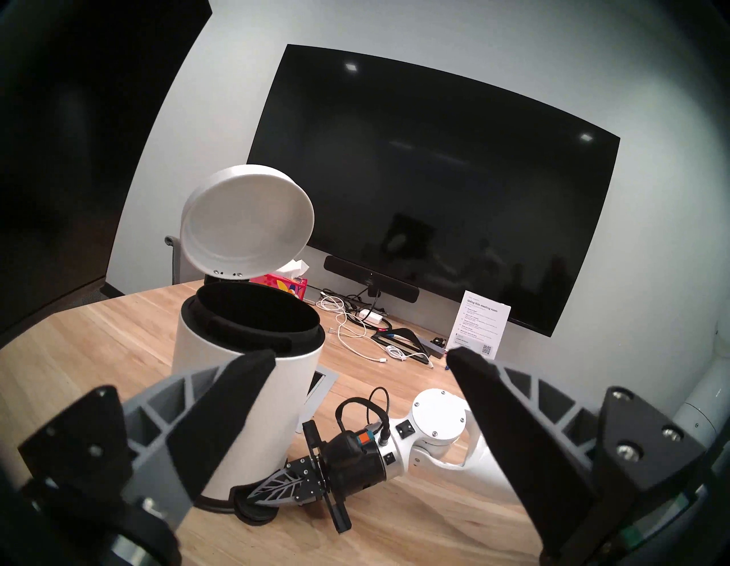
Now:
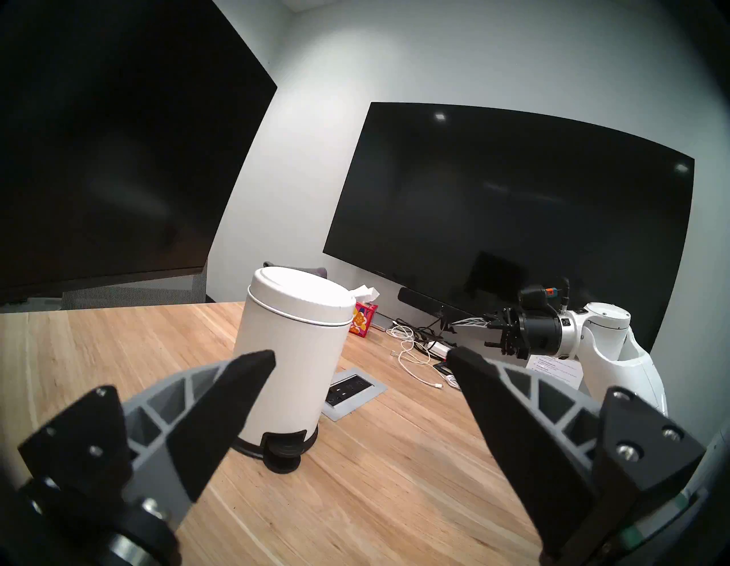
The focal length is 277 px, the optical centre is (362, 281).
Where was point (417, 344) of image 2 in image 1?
[349, 315]
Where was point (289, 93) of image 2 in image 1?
hidden
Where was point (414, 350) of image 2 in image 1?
[349, 323]
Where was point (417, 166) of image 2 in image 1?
[341, 121]
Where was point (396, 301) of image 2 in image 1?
[322, 270]
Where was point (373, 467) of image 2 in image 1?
hidden
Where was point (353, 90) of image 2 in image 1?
[265, 29]
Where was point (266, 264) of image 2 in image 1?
[169, 240]
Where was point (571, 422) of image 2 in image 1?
on the gripper
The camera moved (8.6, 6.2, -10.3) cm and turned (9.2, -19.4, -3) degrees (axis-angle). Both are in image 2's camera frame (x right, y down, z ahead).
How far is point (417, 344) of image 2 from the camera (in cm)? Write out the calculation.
In image 1: (349, 315)
Lens distortion: small
Corrected for the turn = (349, 315) rotated by (-9.2, 19.4, 3) degrees = (443, 366)
Parallax in x = 443 − 417 = 26 px
Pixels from centre = 443 − 362 = 81 px
Depth = (focal length × move right − pixels from centre × move ahead) / parallax = (277 × 8.6 − 81 × (-10.3)) / 26 = (2382.2 − (-834.3)) / 26 = 3216.5 / 26 = 123.7 cm
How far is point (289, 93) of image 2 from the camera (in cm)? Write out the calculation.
In image 1: hidden, so can't triangulate
Depth by eye ≈ 218.1 cm
